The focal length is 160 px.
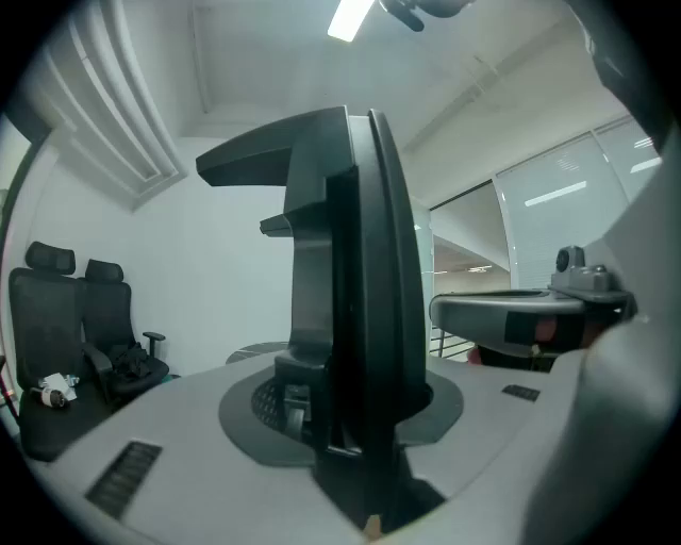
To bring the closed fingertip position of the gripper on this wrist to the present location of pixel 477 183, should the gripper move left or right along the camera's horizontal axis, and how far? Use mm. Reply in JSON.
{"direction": "right", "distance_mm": 1527}

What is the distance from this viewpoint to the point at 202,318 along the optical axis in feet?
3.203

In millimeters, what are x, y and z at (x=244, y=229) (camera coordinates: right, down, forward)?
(-751, -318, 1156)

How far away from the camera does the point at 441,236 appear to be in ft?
7.332

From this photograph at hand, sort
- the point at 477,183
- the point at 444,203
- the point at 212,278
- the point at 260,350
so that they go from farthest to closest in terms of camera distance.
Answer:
the point at 444,203
the point at 477,183
the point at 212,278
the point at 260,350

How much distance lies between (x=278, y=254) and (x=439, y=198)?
205.1 centimetres

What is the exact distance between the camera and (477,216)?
2.561 m

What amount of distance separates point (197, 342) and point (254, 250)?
2.815 feet

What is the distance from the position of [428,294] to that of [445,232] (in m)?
1.275

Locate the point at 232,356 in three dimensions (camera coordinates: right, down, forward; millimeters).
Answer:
(-594, 488, 741)

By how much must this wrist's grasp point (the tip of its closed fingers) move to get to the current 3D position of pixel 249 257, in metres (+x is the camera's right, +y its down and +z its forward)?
(-0.703, -0.148, 1.051)

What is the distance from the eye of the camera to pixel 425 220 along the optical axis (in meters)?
1.812

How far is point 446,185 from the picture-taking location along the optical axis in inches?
67.47

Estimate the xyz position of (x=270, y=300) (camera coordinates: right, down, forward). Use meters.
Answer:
(-0.531, 0.248, 1.193)

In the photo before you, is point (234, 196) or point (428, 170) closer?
point (234, 196)

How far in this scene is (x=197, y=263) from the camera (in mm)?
1000

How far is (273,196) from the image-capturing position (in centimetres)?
125.9

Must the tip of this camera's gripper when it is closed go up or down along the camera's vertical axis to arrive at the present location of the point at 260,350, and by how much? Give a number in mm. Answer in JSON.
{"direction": "down", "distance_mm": 470}

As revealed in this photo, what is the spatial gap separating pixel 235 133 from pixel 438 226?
9.550 feet

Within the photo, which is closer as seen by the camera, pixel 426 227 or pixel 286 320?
pixel 286 320

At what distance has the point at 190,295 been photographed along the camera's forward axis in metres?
0.960

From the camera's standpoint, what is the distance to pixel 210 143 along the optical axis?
104.3 centimetres

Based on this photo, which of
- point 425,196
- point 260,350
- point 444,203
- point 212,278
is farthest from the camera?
point 425,196

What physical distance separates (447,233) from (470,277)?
309.9cm

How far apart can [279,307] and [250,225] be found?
0.699 meters

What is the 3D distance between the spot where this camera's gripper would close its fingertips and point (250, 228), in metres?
1.337
